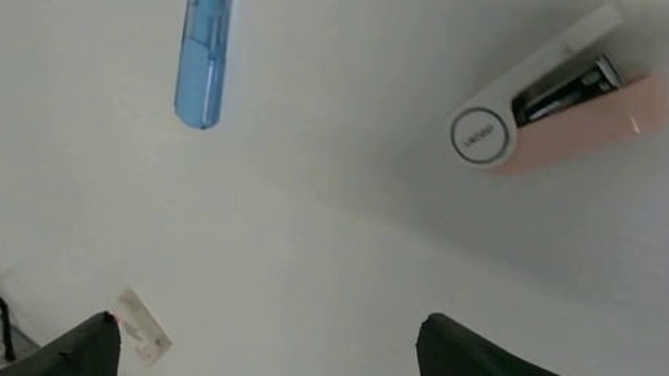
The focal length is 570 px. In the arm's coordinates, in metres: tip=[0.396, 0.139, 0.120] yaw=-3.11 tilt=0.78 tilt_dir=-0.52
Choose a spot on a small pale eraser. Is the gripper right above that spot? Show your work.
Small pale eraser: pixel (144, 336)
Spot straight below the gripper: (472, 181)
Gap right in the image ≈ -0.230 m
Gap up in the image ≈ -0.182 m
Image right, in the arm's axes = (cos(yaw), sin(yaw)) = (cos(-3.11), sin(-3.11)) = (-1.000, -0.032)
Image up, in the arm's axes = (-sin(yaw), cos(yaw)) = (0.032, -1.000)
Move = gap right × image right + gap up × image up = -0.230 × (-1.000, -0.032) + (-0.182) × (0.032, -1.000) = (0.224, 0.189) m
Target = tip + move = (0.396, 0.139) + (0.224, 0.189) = (0.620, 0.328) m
Length of the move = √(0.224² + 0.189²) = 0.293 m
Lined up (within 0.02 m)? 0.293 ≥ 0.02, so no
